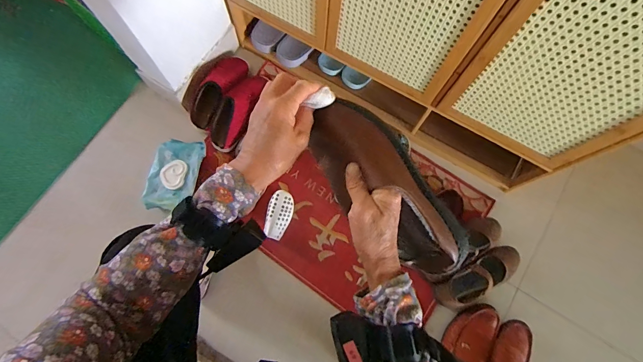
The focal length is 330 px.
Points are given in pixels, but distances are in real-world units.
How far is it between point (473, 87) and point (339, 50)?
0.31 m

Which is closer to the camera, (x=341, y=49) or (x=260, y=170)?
(x=260, y=170)

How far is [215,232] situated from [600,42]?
568 mm

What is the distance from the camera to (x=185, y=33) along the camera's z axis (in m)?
0.81

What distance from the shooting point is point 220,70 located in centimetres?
92.0

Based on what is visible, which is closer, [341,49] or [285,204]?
[341,49]

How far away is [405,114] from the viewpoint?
94.5 cm

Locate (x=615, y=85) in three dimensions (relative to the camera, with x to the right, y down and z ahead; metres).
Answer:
(0.438, -0.142, 0.511)

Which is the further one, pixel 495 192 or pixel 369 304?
pixel 495 192

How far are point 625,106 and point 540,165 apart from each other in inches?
9.08

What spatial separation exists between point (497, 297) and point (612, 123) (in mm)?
480

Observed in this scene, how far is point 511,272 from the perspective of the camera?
0.84 metres

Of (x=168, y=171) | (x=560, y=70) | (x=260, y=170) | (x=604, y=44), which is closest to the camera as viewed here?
(x=260, y=170)

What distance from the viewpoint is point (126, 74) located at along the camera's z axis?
1534 mm

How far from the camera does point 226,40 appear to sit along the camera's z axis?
92.2 cm

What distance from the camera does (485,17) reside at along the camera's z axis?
1.706 feet

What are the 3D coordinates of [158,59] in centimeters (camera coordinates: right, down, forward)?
(-40.6, -30.1, 79.0)

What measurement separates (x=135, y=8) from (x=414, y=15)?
1.882 feet

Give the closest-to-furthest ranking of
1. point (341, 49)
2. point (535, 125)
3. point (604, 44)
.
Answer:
1. point (604, 44)
2. point (535, 125)
3. point (341, 49)

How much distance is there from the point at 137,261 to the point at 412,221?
0.30 m

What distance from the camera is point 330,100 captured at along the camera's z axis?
38.0 cm

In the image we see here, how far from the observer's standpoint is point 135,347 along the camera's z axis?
0.32 meters

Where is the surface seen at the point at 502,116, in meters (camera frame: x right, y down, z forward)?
(0.368, -0.133, 0.690)
